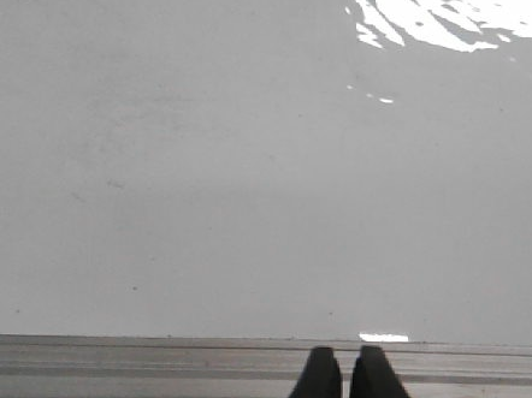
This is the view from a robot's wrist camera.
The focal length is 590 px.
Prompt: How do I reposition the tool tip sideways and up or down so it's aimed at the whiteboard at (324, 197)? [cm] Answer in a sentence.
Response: Translate 0.5 cm left and 1.6 cm up.

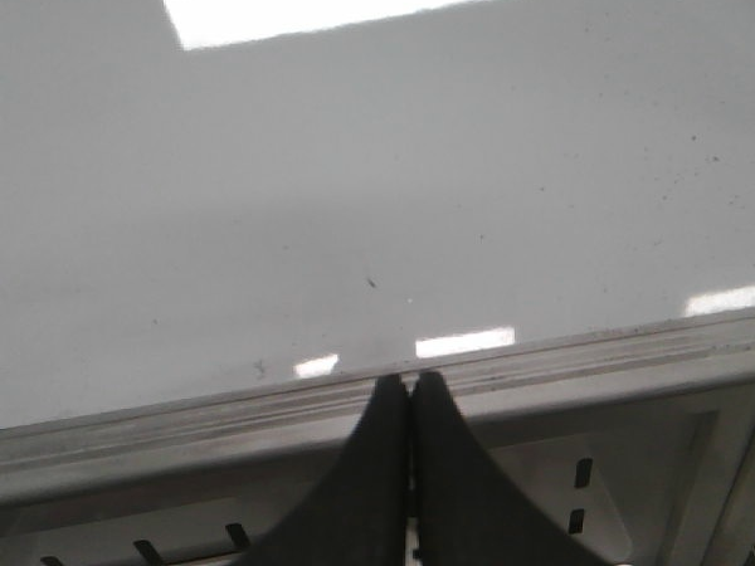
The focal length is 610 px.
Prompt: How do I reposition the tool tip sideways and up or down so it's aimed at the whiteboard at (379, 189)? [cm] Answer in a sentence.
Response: Translate 0.8 cm left and 2.1 cm up.

